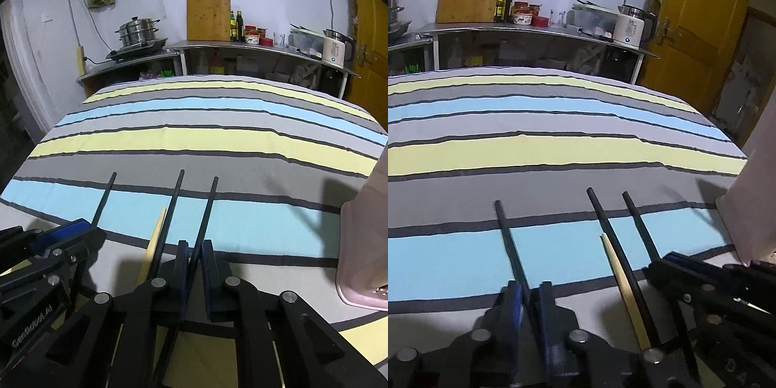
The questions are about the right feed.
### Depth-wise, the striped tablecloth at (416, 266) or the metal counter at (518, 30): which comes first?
The striped tablecloth

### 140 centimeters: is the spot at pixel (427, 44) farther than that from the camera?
No

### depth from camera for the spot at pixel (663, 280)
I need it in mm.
136 millimeters

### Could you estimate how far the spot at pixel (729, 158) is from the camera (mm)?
367 millimeters

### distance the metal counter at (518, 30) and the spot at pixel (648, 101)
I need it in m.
0.759 meters

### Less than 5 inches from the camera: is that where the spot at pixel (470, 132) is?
No

